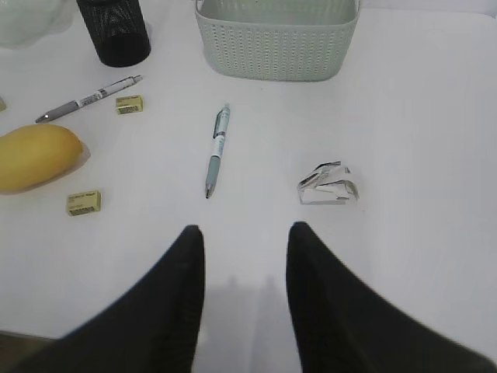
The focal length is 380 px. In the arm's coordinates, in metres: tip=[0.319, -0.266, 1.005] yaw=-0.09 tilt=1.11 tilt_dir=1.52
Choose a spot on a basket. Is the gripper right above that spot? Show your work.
Basket: at (293, 40)
Where the gripper would land: below the image
Offset right in the image ≈ 0.053 m
Offset up in the image ≈ 0.356 m
Image right, in the arm's axes = (cos(yaw), sin(yaw)) = (cos(-0.09), sin(-0.09)) = (0.996, -0.090)
Image up, in the arm's axes = (-sin(yaw), cos(yaw)) = (0.090, 0.996)
Move = offset right * image right + offset up * image up = 0.053 * (0.996, -0.090) + 0.356 * (0.090, 0.996) = (0.085, 0.350) m
Target = tip + move = (0.319, -0.266) + (0.085, 0.350) = (0.404, 0.084) m
Distance to move = sqrt(0.085^2 + 0.350^2) = 0.360 m
Lined up (within 0.02 m)? 0.360 >= 0.02, so no
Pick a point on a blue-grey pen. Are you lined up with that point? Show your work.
Blue-grey pen: at (223, 116)
Where the gripper would land: below the image
Offset right in the image ≈ -0.037 m
Offset up in the image ≈ 0.291 m
Image right, in the arm's axes = (cos(yaw), sin(yaw)) = (cos(-0.09), sin(-0.09)) = (0.996, -0.090)
Image up, in the arm's axes = (-sin(yaw), cos(yaw)) = (0.090, 0.996)
Move = offset right * image right + offset up * image up = -0.037 * (0.996, -0.090) + 0.291 * (0.090, 0.996) = (-0.011, 0.293) m
Target = tip + move = (0.319, -0.266) + (-0.011, 0.293) = (0.308, 0.027) m
Distance to move = sqrt((-0.011)^2 + 0.293^2) = 0.293 m
Lined up (within 0.02 m)? 0.293 >= 0.02, so no
